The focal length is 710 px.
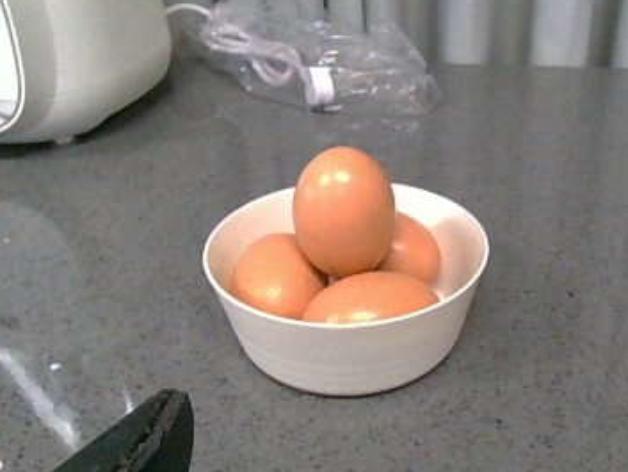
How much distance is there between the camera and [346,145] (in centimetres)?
52.4

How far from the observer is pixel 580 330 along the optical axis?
310 millimetres

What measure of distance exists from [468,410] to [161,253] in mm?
197

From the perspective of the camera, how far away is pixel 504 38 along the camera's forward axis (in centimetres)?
69.8

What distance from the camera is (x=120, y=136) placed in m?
0.549

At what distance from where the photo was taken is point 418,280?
312 mm

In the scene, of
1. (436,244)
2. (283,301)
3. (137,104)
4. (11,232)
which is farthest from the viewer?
(137,104)

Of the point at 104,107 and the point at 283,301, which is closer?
the point at 283,301

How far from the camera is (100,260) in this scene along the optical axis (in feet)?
1.291

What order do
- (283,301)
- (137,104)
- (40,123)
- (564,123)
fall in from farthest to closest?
(137,104) → (564,123) → (40,123) → (283,301)

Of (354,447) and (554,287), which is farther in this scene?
(554,287)

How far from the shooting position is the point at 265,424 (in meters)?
0.274

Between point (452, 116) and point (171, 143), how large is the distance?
0.717 ft

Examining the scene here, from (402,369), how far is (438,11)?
51.2 centimetres

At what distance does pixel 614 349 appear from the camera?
29.6 centimetres

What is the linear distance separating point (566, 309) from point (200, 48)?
485 millimetres

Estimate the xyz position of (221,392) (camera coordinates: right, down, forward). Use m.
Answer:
(-0.037, 0.063, 0.292)

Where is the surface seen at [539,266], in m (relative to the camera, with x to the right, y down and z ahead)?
(0.119, 0.016, 0.360)

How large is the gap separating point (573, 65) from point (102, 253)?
1.628 feet

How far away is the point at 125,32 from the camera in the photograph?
1.750 ft

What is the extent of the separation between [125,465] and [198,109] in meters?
0.532

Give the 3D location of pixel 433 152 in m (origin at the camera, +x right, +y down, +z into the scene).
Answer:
(0.086, -0.060, 0.504)

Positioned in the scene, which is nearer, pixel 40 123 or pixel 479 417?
pixel 479 417
